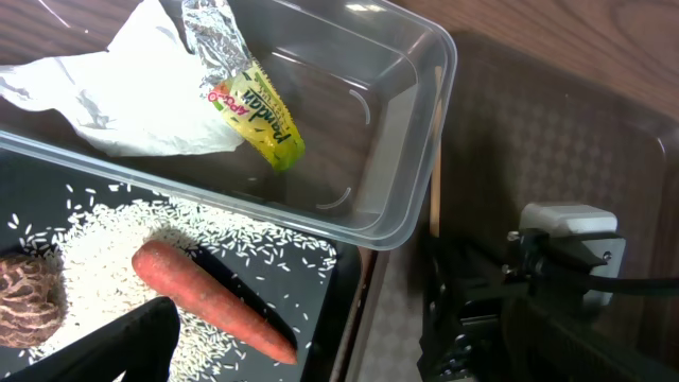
I want to touch the white napkin @ [123, 90]. How should I move, in my own frame?
left 148 mm; up 32 mm; forward 167 mm
In image terms, is the black tray @ [34, 179] left of the end effector? Answer yes or no.
yes
Which direction, left or right, aligns the end effector with the carrot @ [171, 274]?
left
How far into the scene is the black tray @ [34, 179], counting from the camera?
about 229 mm
If we only count the gripper's forward direction, how far is the carrot @ [171, 274] from the fingertips?
about 103 mm
